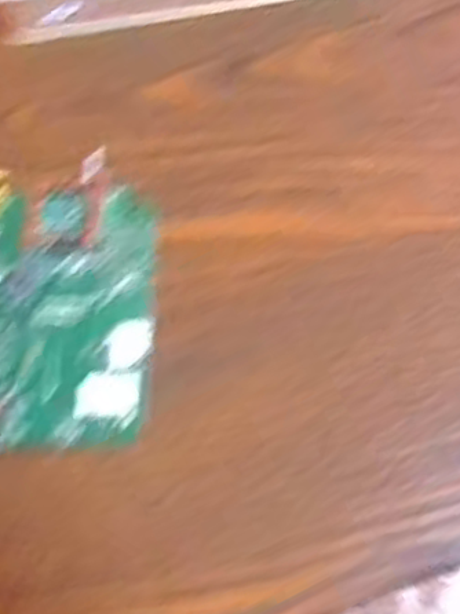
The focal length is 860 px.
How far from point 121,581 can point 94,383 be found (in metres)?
0.071

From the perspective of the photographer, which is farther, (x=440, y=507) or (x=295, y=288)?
(x=295, y=288)

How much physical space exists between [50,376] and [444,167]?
6.79 inches

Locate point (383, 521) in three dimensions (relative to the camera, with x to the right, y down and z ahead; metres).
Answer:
(0.052, 0.073, 0.289)

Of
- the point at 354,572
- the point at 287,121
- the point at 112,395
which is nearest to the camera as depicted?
the point at 354,572

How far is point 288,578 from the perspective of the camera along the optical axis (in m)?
0.287

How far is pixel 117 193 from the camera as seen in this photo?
13.56 inches

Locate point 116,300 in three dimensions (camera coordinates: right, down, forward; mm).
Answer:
(-43, -2, 329)

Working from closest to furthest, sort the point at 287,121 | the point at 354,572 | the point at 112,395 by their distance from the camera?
the point at 354,572, the point at 112,395, the point at 287,121

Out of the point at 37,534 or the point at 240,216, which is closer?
the point at 37,534

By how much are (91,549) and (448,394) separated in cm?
13.5

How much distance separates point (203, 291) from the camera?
1.075 ft

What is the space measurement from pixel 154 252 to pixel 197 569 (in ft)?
0.389

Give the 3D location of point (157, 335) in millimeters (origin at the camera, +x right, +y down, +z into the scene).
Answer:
(-27, 11, 323)

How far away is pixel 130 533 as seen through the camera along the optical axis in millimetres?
296

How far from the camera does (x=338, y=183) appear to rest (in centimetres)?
34.0

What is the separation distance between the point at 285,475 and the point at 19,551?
0.094 m

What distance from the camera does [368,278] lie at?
0.323 m

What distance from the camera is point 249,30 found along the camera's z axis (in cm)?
37.9

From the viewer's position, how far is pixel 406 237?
0.328m

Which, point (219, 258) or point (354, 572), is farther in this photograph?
point (219, 258)

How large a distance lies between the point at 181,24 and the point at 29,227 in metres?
0.117

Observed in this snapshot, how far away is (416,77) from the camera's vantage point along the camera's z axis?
354mm
